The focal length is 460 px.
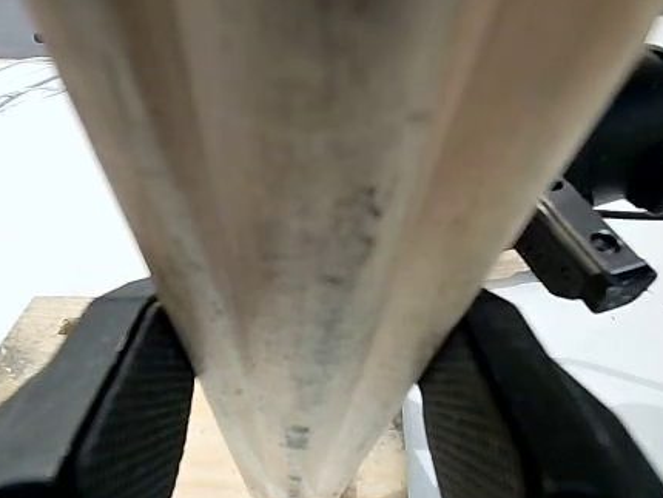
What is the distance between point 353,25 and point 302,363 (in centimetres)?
4.7

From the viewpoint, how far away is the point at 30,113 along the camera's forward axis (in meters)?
0.486

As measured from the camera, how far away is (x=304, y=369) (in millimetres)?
70

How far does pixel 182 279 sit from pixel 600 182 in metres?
0.154

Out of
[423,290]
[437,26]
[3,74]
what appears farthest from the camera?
[3,74]

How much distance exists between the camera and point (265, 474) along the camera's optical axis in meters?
0.115

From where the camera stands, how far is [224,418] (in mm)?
95

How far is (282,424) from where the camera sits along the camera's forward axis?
0.088 m

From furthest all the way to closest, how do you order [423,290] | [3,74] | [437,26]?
[3,74], [423,290], [437,26]

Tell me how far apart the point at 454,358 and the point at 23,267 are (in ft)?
1.087

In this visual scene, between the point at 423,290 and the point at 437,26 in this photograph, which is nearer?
the point at 437,26

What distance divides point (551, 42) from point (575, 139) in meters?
0.013

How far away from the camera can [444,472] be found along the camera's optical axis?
2.83 inches

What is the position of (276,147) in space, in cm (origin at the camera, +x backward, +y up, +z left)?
(-4.3, 0.9, 0.5)

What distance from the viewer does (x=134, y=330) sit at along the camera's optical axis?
6.4cm

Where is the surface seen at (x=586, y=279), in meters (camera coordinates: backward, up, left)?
(-0.126, -0.008, -0.066)

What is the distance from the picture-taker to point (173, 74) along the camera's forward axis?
1.63 inches

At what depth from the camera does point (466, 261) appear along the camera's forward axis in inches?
2.25

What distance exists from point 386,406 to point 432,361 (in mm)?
17

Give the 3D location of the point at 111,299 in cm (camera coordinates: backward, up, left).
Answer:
(-6.9, -0.8, 3.4)

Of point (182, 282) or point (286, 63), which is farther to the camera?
point (182, 282)

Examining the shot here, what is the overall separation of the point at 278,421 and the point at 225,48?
69 mm

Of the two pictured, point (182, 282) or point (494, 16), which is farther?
point (182, 282)
